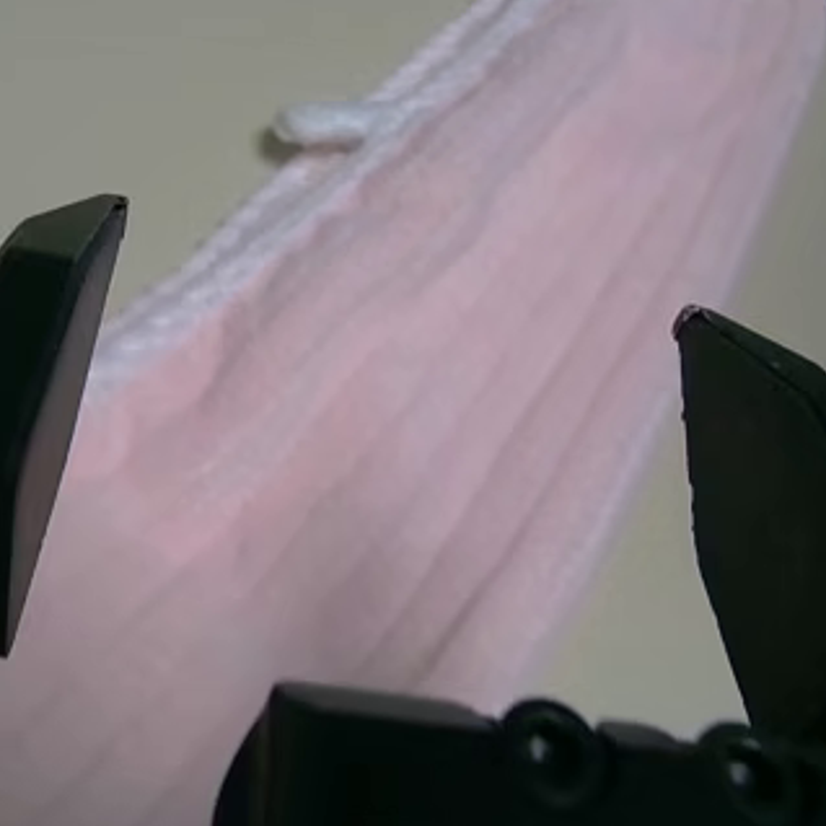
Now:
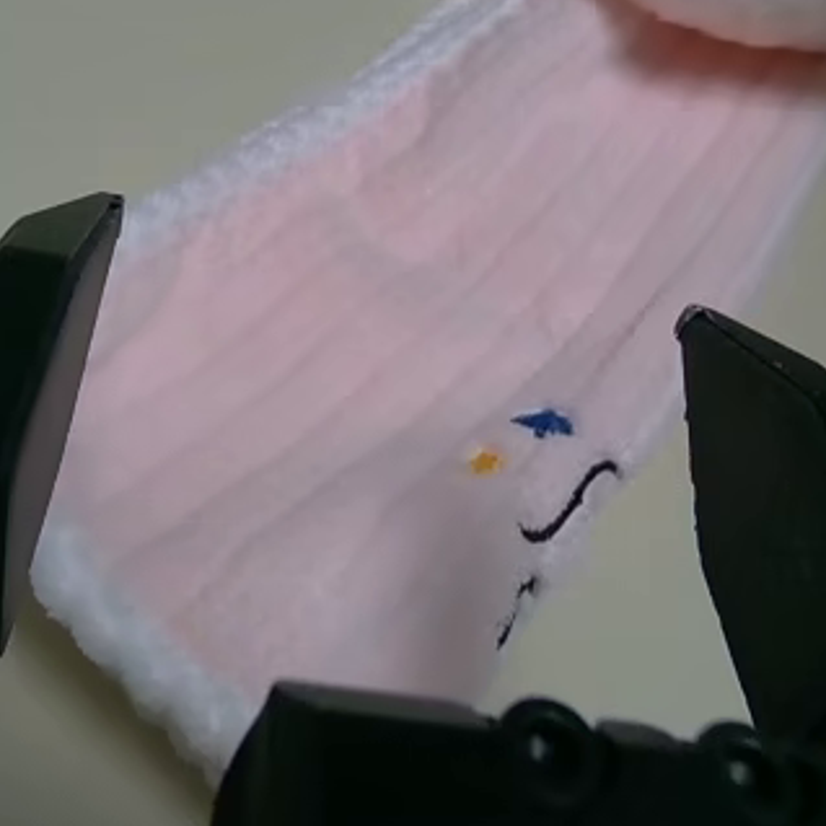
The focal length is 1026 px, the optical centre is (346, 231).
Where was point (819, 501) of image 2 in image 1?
on the gripper
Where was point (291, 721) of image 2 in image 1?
on the gripper
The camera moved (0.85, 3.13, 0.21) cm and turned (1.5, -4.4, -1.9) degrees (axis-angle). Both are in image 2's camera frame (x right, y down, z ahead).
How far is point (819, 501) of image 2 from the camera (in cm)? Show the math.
In image 1: it moves with the camera, so can't triangulate
Depth ≈ 9.4 cm
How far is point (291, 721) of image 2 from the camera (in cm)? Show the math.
In image 1: it moves with the camera, so can't triangulate
Depth ≈ 6.0 cm
